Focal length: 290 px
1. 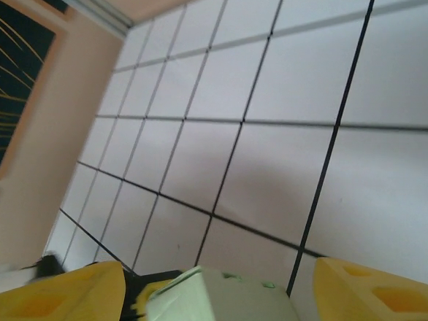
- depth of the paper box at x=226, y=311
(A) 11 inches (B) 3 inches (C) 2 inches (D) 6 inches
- D
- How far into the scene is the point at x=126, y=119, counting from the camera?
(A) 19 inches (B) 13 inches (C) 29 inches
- A
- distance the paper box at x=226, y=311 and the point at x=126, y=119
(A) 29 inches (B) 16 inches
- B
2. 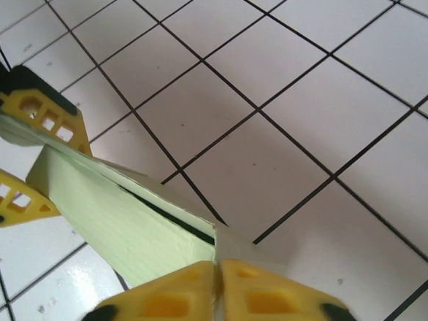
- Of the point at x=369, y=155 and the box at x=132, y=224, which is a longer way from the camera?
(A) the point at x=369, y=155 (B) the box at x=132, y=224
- A
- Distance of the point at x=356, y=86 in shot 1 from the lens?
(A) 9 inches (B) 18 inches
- A
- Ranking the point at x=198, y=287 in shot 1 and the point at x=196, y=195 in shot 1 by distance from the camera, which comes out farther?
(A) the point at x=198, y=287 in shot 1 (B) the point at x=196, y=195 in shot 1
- B
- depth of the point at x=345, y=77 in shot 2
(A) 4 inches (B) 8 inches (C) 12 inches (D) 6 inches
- C
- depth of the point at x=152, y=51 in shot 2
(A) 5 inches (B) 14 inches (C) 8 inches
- B
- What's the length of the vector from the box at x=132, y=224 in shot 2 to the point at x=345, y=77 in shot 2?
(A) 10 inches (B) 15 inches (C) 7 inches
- A
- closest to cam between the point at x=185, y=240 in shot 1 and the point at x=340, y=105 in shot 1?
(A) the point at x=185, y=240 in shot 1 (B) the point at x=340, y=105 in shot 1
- B
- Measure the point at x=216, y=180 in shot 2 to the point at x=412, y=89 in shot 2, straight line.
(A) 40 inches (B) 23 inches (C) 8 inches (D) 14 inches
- C
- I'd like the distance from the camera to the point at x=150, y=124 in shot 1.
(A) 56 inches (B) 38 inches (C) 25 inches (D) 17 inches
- D
